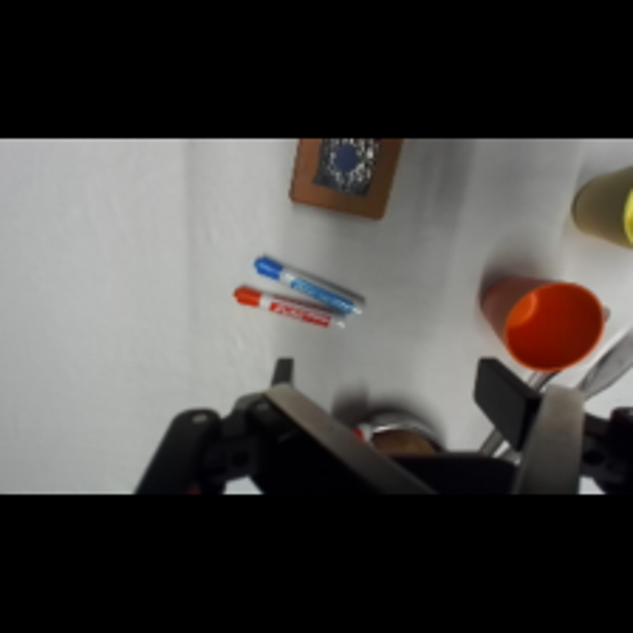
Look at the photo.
<question>Range to the spot at pixel 292,159, in millimeters? Return JSON.</question>
<answer>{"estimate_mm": 339}</answer>
<question>Could you work out the distance between the spot at pixel 617,284 and the spot at pixel 137,190, in millimeters? Return JSON.</question>
<answer>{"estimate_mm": 510}</answer>
<question>What distance is the spot at pixel 202,250 from the camera at, in millimeters? Return JSON.</question>
<answer>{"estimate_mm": 372}</answer>
<question>Does the spot at pixel 306,176 appear deeper in the image than the spot at pixel 80,470? Return JSON.</question>
<answer>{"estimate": false}</answer>
<question>I need to know which is nearer the camera, the spot at pixel 18,332 or the spot at pixel 137,190. Return JSON.</question>
<answer>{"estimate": "spot at pixel 137,190"}</answer>
<question>Estimate the true distance between the spot at pixel 292,159 and the spot at pixel 80,470. [millimeters] Return JSON.</question>
<answer>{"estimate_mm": 502}</answer>
<question>Tell me how far it is between the spot at pixel 18,332 and the spot at pixel 306,176. [millimeters] Return JSON.</question>
<answer>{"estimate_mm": 399}</answer>
